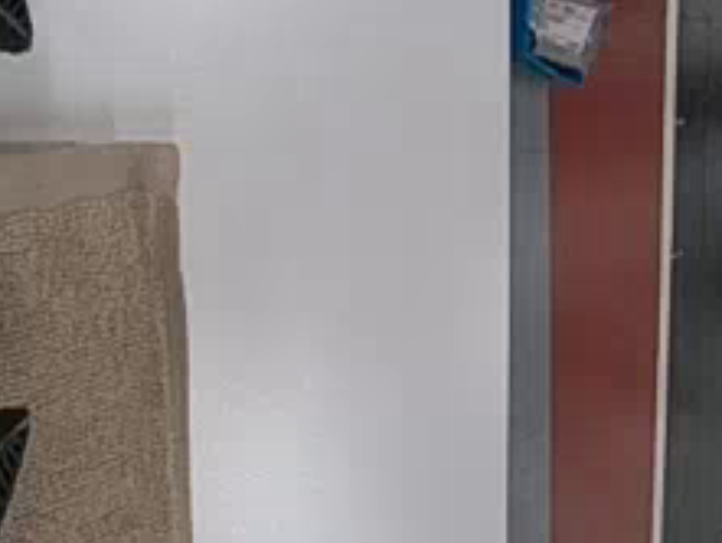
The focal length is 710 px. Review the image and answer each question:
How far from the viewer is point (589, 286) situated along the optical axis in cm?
237.1

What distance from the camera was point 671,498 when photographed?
10.322 ft

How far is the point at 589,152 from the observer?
7.438 feet

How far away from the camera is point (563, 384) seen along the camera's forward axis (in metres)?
2.305

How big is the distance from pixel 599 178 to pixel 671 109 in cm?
61.3

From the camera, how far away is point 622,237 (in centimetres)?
251.3

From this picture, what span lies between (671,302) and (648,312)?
195mm

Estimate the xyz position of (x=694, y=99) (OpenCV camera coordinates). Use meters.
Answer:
(1.310, -0.681, 2.847)

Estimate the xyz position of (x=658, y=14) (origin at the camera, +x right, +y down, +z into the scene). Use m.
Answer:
(1.052, -0.915, 2.534)

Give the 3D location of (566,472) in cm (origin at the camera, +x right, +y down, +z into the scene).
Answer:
(66.4, 65.2, 239.6)

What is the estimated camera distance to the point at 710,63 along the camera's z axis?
2949mm

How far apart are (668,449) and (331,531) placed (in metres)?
3.081

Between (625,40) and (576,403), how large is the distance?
120.7 centimetres

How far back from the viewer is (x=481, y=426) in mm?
392

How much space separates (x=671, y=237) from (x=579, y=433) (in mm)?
907

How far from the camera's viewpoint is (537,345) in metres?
2.160

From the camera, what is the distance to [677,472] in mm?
3177
